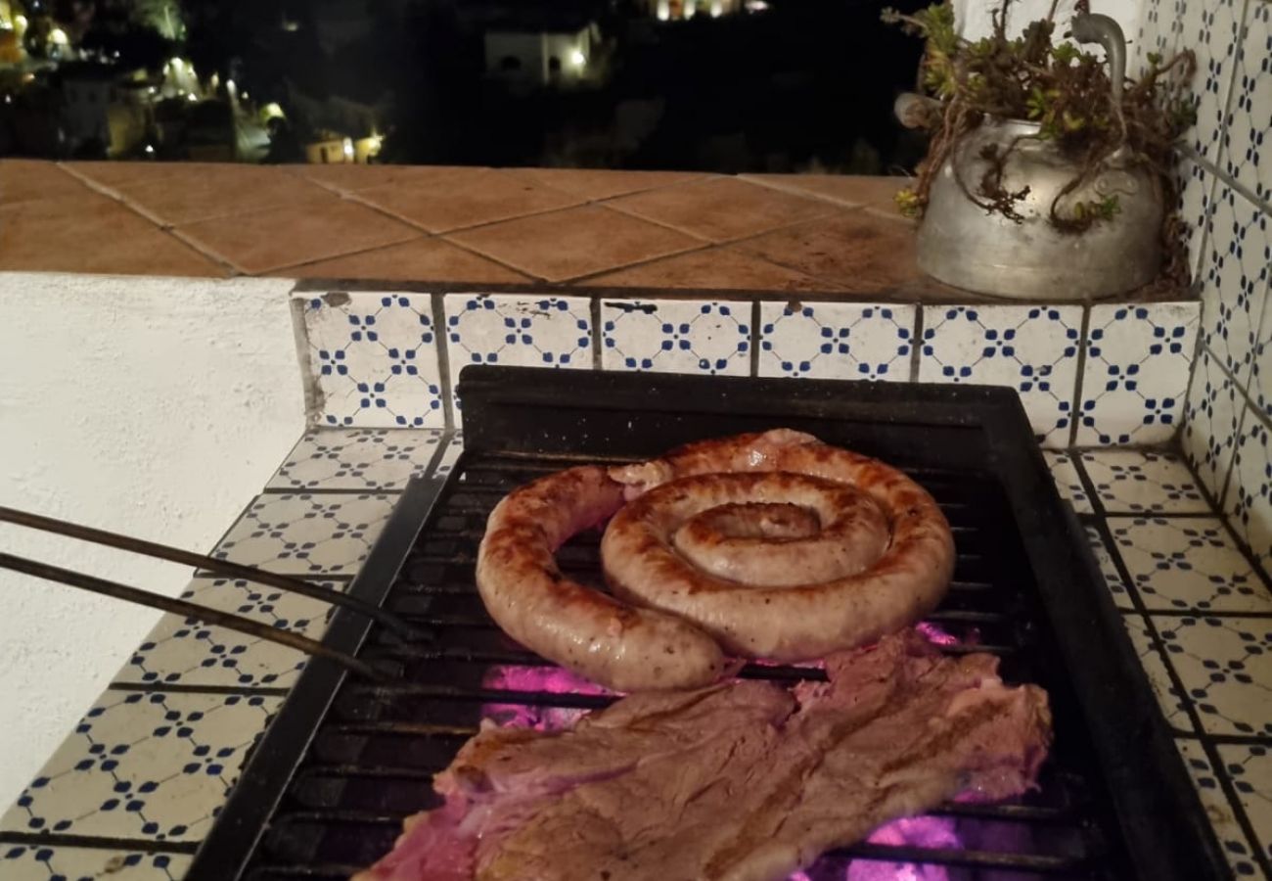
> Would you say the metal kettle is behind the blue and white patterned tile near column 229, row 647, depth-wise, from the camera's view? Return JSON.
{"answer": true}
> I want to know how far the grilled sausage coil is from the camera. I need it in metres. Return JSON.
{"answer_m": 1.0}
> Tell me how far into the scene the terracotta floor tile near column 575, row 241 sits, measured from the camera. I need it in metres. Return JSON.
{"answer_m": 1.4}
> Depth-wise, which is further back, point column 75, row 397 or point column 212, row 710? Return JSON.
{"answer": "point column 75, row 397"}
